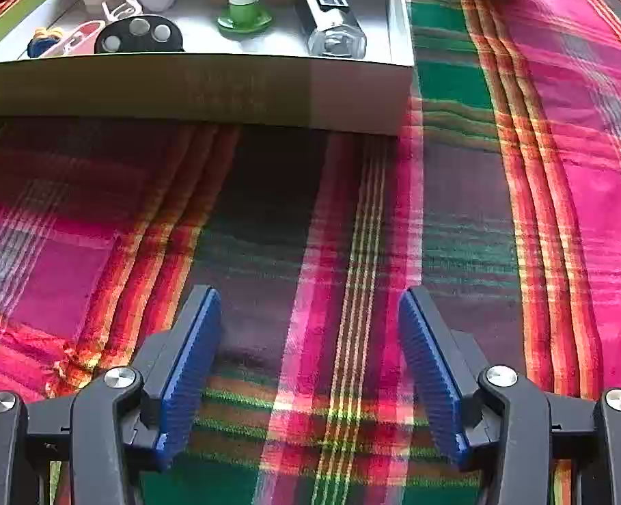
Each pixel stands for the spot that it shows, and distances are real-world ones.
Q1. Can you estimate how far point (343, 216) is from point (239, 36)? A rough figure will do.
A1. 5 in

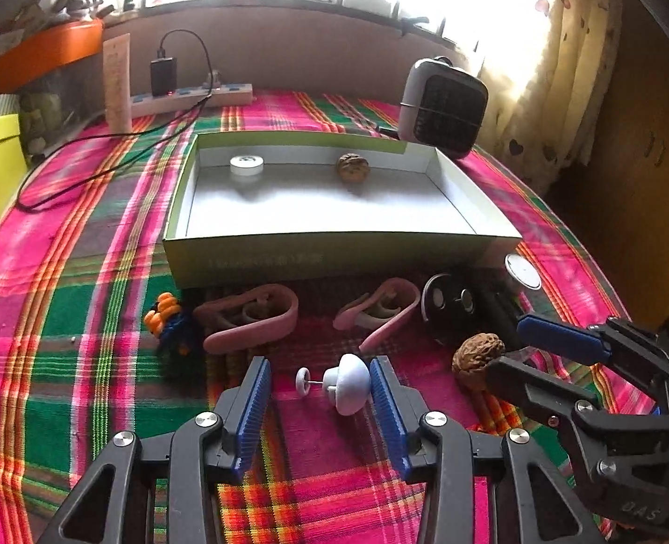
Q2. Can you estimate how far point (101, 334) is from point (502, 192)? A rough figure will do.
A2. 18 in

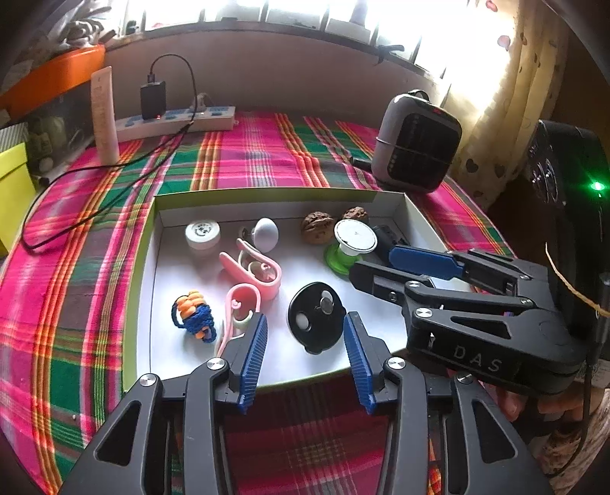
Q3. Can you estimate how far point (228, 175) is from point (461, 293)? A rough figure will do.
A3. 10 in

